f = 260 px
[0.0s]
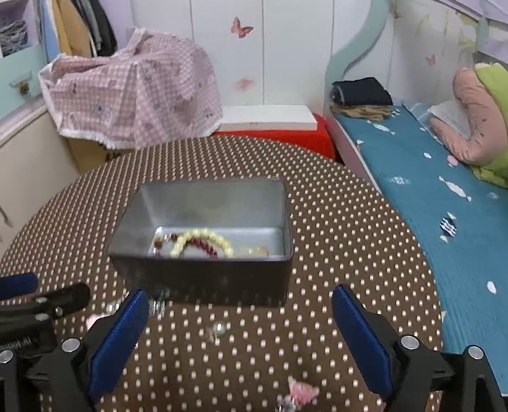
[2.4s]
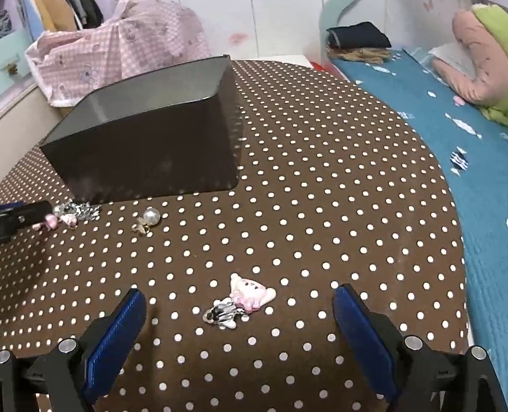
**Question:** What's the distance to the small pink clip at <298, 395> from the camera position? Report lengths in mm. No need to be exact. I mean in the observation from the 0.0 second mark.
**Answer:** 150mm

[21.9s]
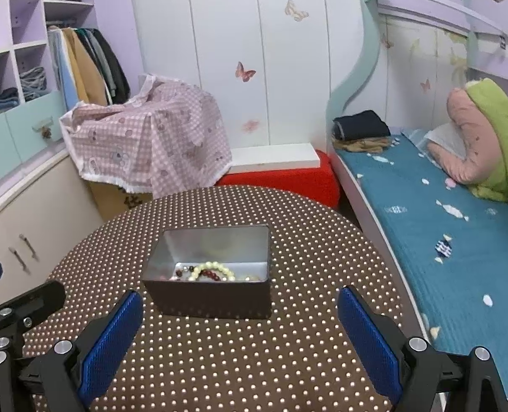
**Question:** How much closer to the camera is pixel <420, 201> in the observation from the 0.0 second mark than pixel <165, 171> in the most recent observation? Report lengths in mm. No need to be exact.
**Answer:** 177mm

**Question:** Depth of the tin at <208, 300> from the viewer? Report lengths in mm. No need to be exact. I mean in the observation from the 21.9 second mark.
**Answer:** 268mm

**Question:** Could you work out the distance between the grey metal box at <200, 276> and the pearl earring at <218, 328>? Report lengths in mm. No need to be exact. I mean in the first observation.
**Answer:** 49mm

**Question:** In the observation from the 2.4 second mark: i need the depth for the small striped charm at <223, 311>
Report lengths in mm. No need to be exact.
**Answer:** 117mm

